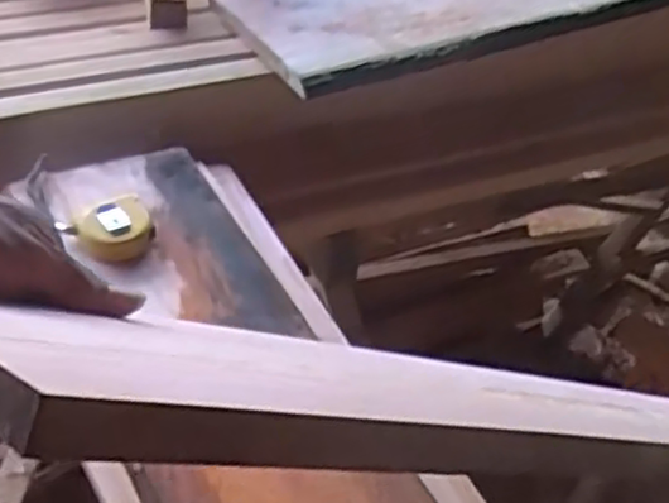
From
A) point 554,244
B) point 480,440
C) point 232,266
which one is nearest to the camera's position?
point 480,440

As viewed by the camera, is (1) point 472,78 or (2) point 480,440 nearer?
(2) point 480,440

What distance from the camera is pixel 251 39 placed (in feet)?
3.508

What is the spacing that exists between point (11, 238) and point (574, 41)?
98.5cm

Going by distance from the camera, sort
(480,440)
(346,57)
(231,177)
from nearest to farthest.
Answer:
(480,440), (231,177), (346,57)

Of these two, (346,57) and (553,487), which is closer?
(346,57)

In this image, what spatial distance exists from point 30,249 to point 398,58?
73.2 centimetres

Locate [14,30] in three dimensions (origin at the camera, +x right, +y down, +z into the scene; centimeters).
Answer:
(-40.2, -27.7, 107.4)

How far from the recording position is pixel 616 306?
2152 millimetres

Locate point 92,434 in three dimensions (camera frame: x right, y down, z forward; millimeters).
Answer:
(-70, 53, 246)

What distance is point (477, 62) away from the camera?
45.20 inches

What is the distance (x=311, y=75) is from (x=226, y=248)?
0.290 metres

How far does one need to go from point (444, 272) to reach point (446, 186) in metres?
0.548

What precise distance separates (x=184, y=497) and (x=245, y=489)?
4.5cm

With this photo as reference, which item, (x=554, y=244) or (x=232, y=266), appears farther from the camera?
(x=554, y=244)

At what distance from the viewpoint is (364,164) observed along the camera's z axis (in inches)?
43.39

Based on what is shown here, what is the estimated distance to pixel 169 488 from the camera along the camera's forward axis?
0.635 meters

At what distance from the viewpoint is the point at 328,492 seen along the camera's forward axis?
0.640 m

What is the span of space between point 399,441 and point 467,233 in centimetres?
140.3

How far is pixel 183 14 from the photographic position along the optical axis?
1101 mm

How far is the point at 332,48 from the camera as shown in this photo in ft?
3.477

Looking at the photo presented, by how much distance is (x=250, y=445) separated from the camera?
285mm

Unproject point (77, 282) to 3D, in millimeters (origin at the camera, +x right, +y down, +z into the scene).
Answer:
(-127, 15, 422)
